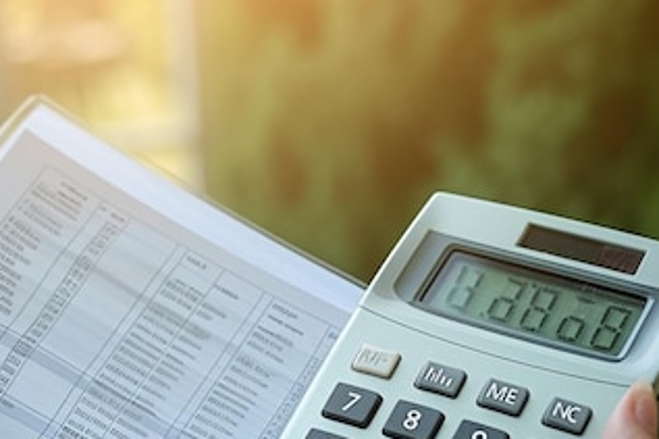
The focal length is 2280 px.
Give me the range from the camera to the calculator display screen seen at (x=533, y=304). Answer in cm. 71.9 centimeters
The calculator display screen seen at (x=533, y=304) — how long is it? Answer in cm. 6.7 centimeters
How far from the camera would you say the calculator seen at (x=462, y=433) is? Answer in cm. 69.3 centimeters
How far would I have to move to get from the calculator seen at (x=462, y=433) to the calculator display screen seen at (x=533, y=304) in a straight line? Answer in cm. 5.3 centimeters
